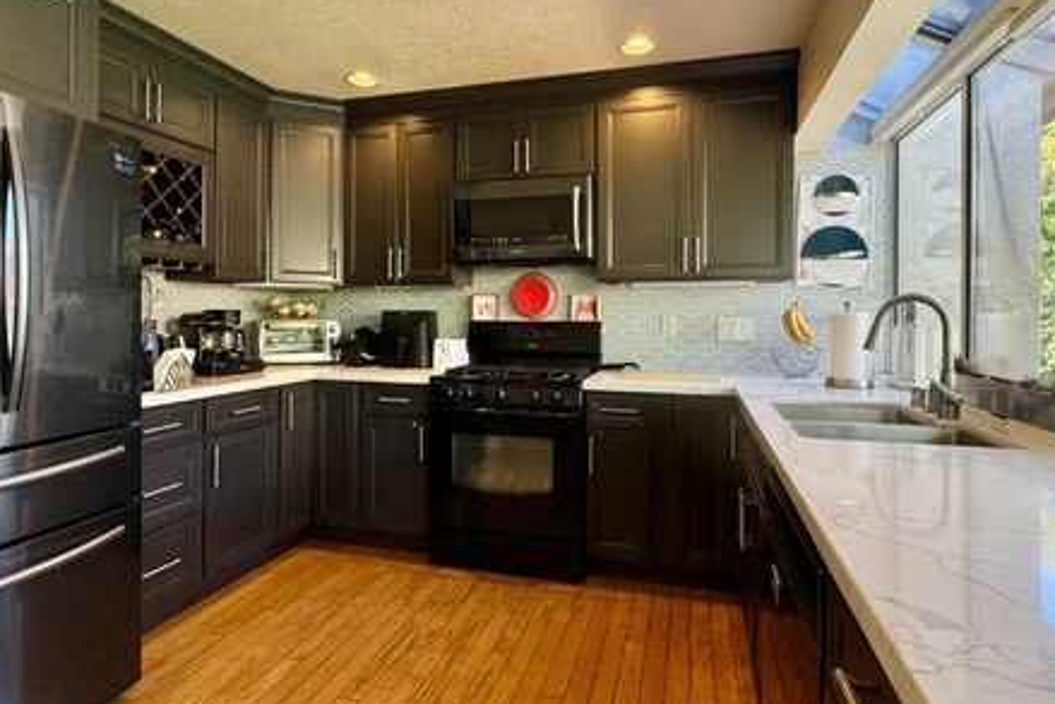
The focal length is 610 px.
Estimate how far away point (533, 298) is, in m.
3.33
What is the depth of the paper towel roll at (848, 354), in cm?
255.7
